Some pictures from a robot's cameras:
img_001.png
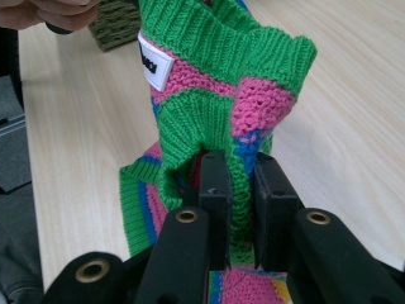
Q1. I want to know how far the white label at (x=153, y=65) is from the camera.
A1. From where the picture was taken, the white label at (x=153, y=65) is about 11.4cm away.

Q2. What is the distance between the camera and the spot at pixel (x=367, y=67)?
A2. The camera's distance to the spot at pixel (x=367, y=67) comes out to 26.7cm.

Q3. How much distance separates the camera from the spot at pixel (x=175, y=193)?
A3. From the viewpoint of this photo, the spot at pixel (x=175, y=193) is 12.2cm away.

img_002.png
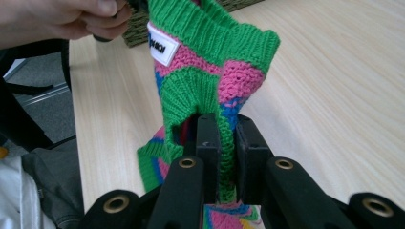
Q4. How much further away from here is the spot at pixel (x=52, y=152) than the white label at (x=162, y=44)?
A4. The range offset of the spot at pixel (x=52, y=152) beyond the white label at (x=162, y=44) is 26.8cm.

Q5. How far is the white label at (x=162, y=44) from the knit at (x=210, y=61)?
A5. The direct distance between the white label at (x=162, y=44) and the knit at (x=210, y=61) works out to 2.8cm.

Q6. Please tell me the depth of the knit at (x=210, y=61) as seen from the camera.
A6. The camera depth at the knit at (x=210, y=61) is 11.1cm.

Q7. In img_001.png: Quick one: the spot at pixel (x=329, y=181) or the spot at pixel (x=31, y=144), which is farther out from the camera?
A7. In terms of distance to the camera, between the spot at pixel (x=31, y=144) and the spot at pixel (x=329, y=181) the larger belongs to the spot at pixel (x=31, y=144).

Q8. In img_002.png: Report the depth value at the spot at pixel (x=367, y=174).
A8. Looking through the camera, the spot at pixel (x=367, y=174) is about 21.0cm away.

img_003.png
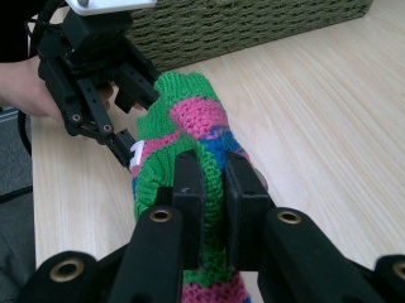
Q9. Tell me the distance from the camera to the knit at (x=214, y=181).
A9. The distance between the lens and the knit at (x=214, y=181) is 9.3cm.

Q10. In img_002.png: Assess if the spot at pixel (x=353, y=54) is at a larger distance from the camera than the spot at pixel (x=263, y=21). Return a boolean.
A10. false

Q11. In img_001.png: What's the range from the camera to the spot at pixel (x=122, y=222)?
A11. The camera is separated from the spot at pixel (x=122, y=222) by 22.5cm.

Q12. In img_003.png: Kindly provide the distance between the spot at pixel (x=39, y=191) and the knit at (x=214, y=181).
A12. Straight-line distance, the spot at pixel (x=39, y=191) to the knit at (x=214, y=181): 25.5cm.

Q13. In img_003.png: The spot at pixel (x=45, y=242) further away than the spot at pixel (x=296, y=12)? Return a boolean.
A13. false

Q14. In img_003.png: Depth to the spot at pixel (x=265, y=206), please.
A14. The estimated depth of the spot at pixel (x=265, y=206) from the camera is 7.7cm.

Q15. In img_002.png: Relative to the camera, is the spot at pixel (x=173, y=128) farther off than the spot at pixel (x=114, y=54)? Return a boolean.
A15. false

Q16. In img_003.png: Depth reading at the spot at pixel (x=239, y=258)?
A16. The spot at pixel (x=239, y=258) is at a depth of 8.0cm.

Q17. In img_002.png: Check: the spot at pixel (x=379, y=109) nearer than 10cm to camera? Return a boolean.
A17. false

